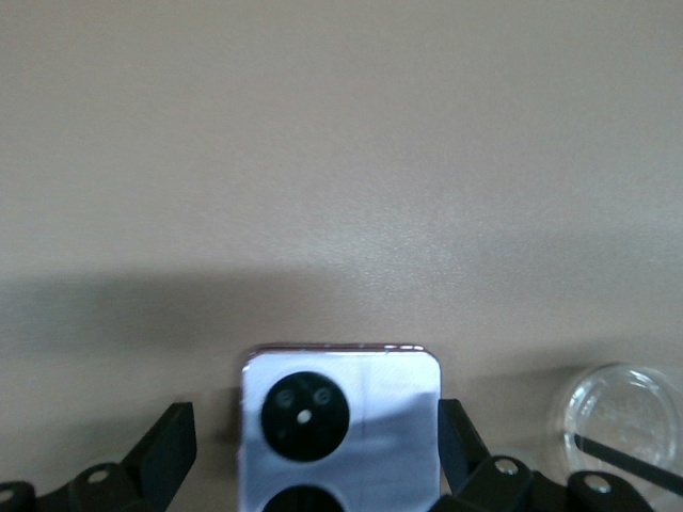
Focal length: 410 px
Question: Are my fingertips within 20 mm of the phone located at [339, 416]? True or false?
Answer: True

